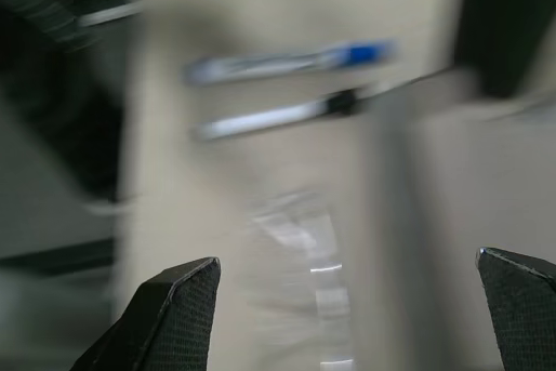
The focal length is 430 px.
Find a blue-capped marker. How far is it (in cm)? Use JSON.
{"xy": [209, 70], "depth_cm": 27.7}
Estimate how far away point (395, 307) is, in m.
0.197
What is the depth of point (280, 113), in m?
0.254
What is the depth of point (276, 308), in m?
0.205
